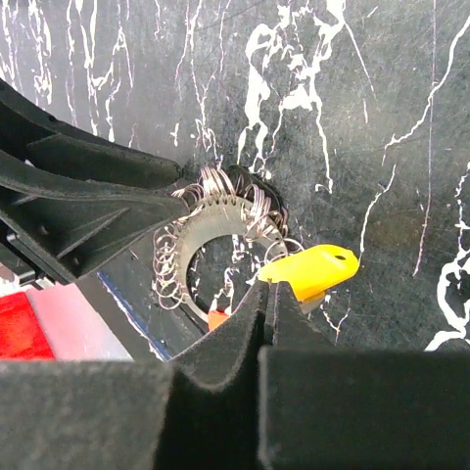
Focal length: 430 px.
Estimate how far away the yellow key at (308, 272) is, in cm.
17.9
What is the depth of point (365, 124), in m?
0.182
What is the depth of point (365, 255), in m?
0.198
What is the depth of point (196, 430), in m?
0.044
